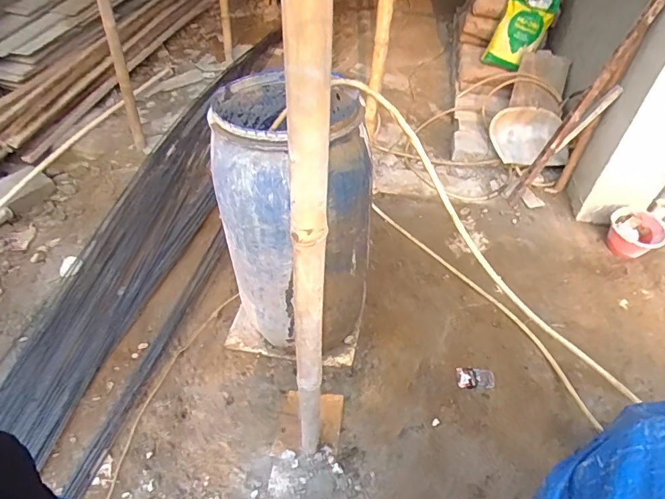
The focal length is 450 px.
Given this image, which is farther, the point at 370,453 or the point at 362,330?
the point at 362,330

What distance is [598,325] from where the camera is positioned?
1.86 m

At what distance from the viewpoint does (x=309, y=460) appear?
142.8 cm

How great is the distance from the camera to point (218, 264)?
2.06 meters

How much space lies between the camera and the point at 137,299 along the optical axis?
1.97 m

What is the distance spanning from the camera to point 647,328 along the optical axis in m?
1.88

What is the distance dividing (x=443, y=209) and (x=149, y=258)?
146.0 centimetres

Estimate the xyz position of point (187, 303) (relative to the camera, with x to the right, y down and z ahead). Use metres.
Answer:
(-0.635, 0.238, 1.961)

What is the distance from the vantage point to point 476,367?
1.72 meters

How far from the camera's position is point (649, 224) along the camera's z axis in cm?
214.4

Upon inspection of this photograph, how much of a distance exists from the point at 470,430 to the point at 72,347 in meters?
1.57

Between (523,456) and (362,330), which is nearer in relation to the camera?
(523,456)

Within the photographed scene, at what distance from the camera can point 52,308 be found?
1.98 meters

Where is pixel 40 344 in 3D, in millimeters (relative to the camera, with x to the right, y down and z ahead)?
(-1193, 386, 1820)

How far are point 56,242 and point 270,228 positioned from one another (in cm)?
167.5

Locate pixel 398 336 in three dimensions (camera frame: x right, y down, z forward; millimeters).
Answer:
(261, 346, 1806)

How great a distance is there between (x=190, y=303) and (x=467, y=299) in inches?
47.55

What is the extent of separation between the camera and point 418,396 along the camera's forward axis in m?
1.63

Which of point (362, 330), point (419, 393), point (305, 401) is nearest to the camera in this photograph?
point (305, 401)

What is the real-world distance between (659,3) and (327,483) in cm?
219.1

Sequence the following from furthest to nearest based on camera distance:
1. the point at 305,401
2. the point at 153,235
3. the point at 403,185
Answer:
the point at 403,185 > the point at 153,235 > the point at 305,401

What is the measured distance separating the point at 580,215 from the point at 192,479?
212.0 cm

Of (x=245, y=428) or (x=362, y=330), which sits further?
(x=362, y=330)
